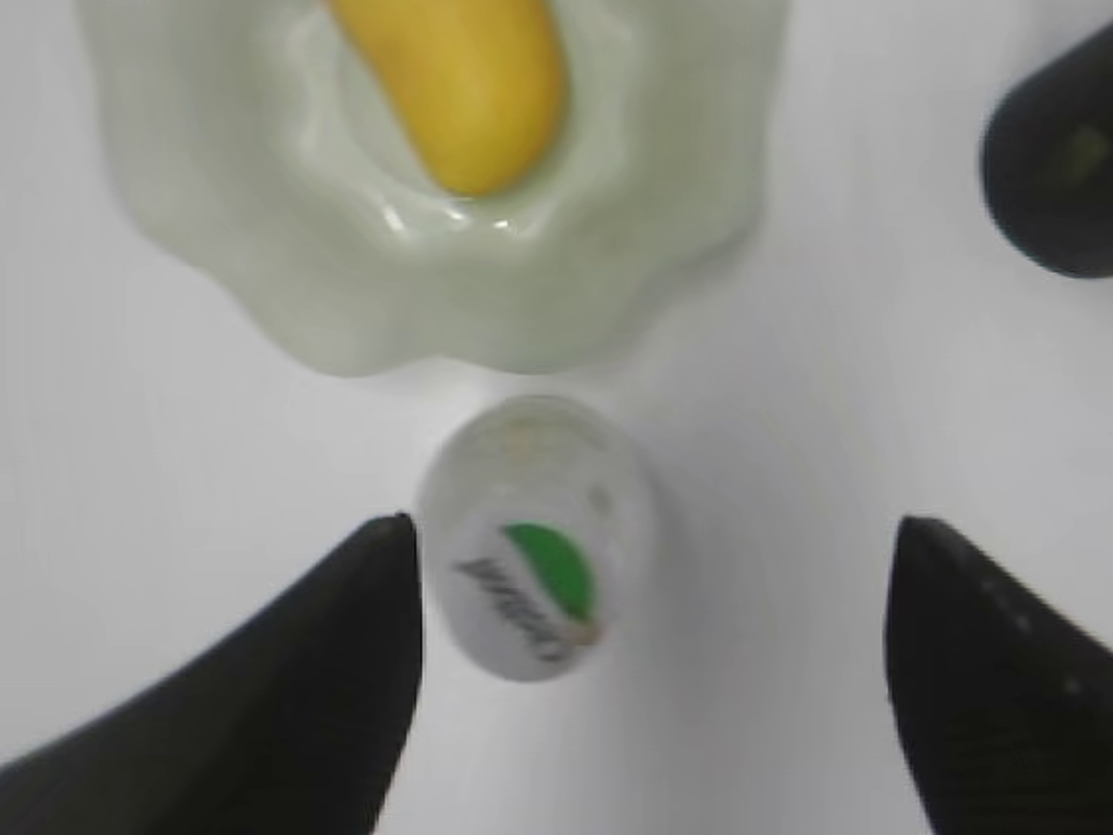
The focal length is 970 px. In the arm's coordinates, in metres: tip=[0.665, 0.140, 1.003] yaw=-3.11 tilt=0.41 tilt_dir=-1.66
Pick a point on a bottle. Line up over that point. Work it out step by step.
Bottle: pixel (537, 514)
Where the gripper would land: (630, 531)
Offset right in the image ≈ -0.017 m
Offset up in the image ≈ 0.004 m
Image right, in the arm's axes = (cos(yaw), sin(yaw)) = (cos(-3.11), sin(-3.11)) = (-1.000, -0.032)
Image up, in the arm's axes = (-sin(yaw), cos(yaw)) = (0.032, -1.000)
Move = offset right * image right + offset up * image up = -0.017 * (-1.000, -0.032) + 0.004 * (0.032, -1.000) = (0.017, -0.003) m
Goal = tip + move = (0.665, 0.140) + (0.017, -0.003) = (0.682, 0.137) m
Distance to move = sqrt(0.017^2 + (-0.003)^2) = 0.017 m
Already lined up (within 0.02 m)? 0.017 < 0.02, so yes
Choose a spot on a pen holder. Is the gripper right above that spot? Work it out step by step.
Pen holder: pixel (1076, 198)
Where the gripper would land: (630, 531)
Offset right in the image ≈ 0.144 m
Offset up in the image ≈ 0.084 m
Image right, in the arm's axes = (cos(yaw), sin(yaw)) = (cos(-3.11), sin(-3.11)) = (-1.000, -0.032)
Image up, in the arm's axes = (-sin(yaw), cos(yaw)) = (0.032, -1.000)
Move = offset right * image right + offset up * image up = 0.144 * (-1.000, -0.032) + 0.084 * (0.032, -1.000) = (-0.141, -0.089) m
Goal = tip + move = (0.665, 0.140) + (-0.141, -0.089) = (0.524, 0.051) m
Distance to move = sqrt((-0.141)^2 + (-0.089)^2) = 0.167 m
Lined up (within 0.02 m)? 0.167 >= 0.02, so no
